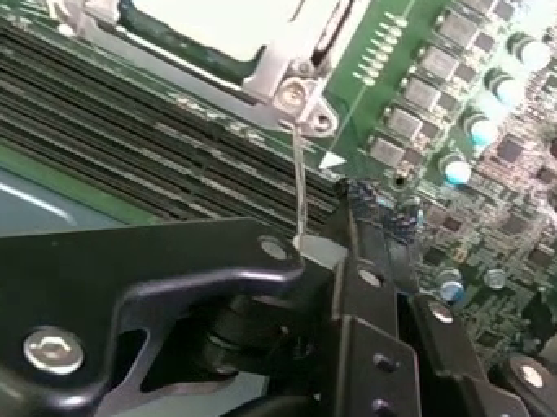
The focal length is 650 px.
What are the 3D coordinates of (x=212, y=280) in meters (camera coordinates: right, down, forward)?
(-0.010, 0.011, 0.098)

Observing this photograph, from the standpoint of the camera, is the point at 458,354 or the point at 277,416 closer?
the point at 277,416

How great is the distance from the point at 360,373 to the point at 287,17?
13.0cm

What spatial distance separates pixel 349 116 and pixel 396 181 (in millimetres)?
27

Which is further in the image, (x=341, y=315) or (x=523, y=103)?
(x=523, y=103)

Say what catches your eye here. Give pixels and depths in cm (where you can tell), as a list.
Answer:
- cpu cover (316, 65): 19.7 cm
- thin wire lever (300, 173)

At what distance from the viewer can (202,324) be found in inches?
4.14

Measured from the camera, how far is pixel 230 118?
20.9cm

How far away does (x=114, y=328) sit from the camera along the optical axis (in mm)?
79

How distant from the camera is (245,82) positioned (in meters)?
0.198

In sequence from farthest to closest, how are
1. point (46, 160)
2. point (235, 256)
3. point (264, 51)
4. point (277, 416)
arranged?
1. point (46, 160)
2. point (264, 51)
3. point (235, 256)
4. point (277, 416)

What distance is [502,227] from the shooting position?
21.9cm

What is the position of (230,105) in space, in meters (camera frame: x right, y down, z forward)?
(-0.015, -0.032, 0.207)

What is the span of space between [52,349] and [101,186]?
0.154m

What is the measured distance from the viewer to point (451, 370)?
0.331 ft

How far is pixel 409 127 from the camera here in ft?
0.657

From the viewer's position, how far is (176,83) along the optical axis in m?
0.205

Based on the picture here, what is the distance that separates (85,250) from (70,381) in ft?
0.084
